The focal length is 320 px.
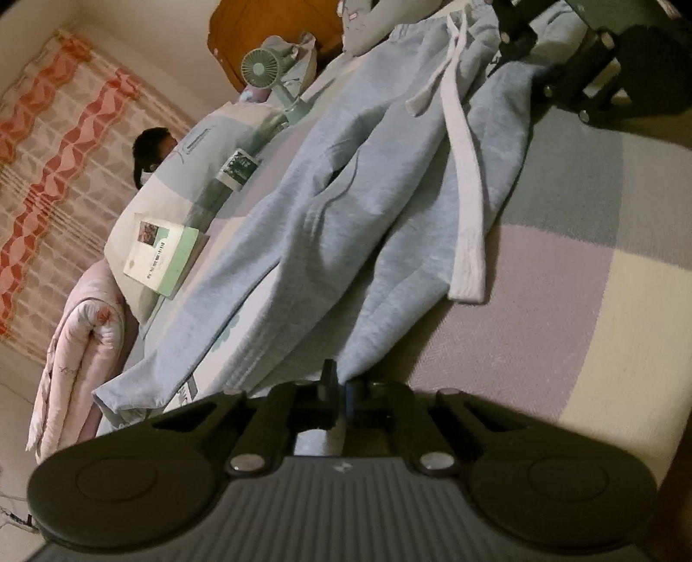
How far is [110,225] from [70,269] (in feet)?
1.560

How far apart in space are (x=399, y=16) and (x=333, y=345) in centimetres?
68.8

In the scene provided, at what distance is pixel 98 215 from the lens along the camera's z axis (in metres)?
1.824

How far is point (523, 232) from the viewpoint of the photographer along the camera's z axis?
130mm

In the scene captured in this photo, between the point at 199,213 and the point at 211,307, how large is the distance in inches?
17.89

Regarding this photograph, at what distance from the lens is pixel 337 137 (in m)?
0.264

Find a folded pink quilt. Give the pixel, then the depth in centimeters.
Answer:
(78, 346), 71.4 centimeters

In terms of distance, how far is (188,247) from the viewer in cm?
64.8

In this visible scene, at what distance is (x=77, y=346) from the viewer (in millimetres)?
712

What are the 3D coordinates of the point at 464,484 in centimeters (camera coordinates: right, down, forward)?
(2.3, 3.7, 5.0)

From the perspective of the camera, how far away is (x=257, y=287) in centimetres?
32.0

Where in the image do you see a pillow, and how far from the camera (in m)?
[182,182], 0.711 m

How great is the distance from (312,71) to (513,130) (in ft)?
3.446

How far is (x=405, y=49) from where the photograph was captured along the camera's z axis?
33.1 cm

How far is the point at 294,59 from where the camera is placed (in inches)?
35.37

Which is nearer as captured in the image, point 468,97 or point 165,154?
point 468,97

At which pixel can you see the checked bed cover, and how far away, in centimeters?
(562, 242), 11.3 centimeters

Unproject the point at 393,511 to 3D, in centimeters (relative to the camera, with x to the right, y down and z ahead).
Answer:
(0.9, 3.8, 4.6)

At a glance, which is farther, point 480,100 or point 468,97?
point 468,97

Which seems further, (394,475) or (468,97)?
(468,97)

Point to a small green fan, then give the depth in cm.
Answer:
(264, 69), 58.5 cm

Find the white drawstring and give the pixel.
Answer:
[437,74]
